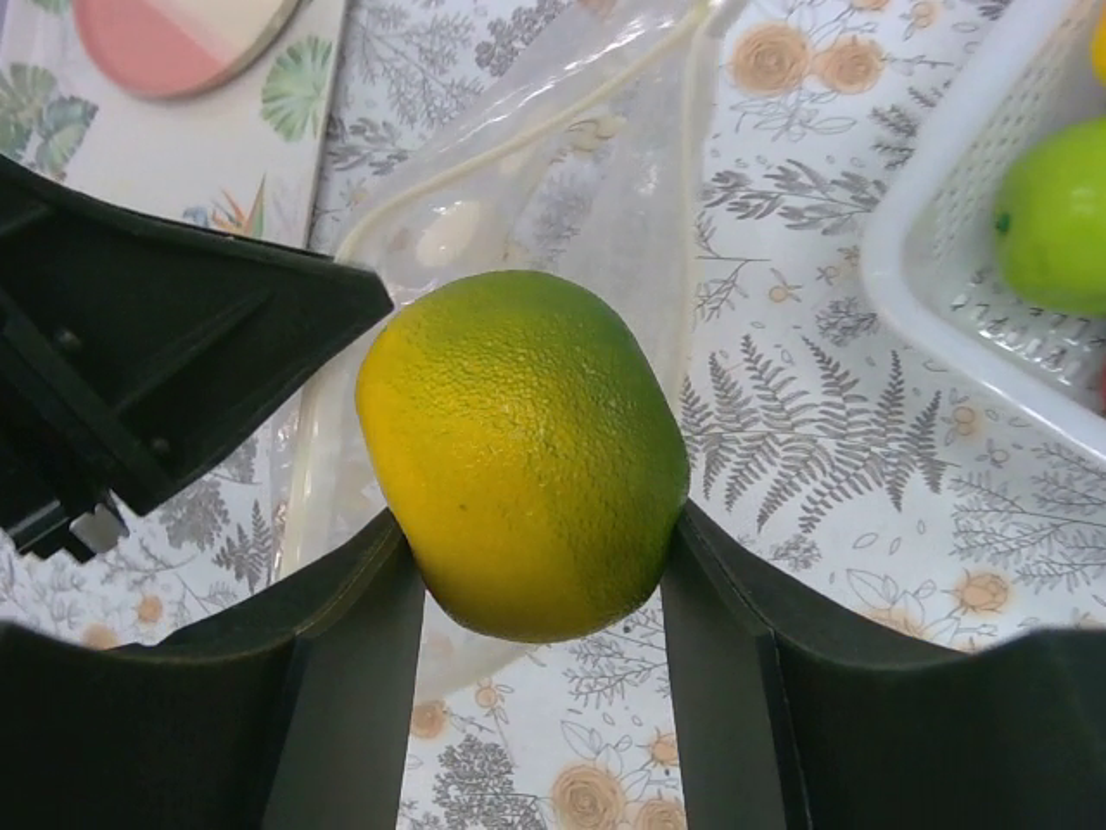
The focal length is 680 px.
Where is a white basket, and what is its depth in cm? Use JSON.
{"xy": [1027, 85], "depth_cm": 25.2}
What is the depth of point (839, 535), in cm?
33.7
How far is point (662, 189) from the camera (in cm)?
37.4
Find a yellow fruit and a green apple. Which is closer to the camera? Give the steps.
Yellow fruit: pixel (524, 440), depth ≈ 10.8 cm
Green apple: pixel (1049, 206), depth ≈ 25.5 cm
Compare the depths: 10.8 < 25.5
Closer: yellow fruit
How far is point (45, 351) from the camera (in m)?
0.132
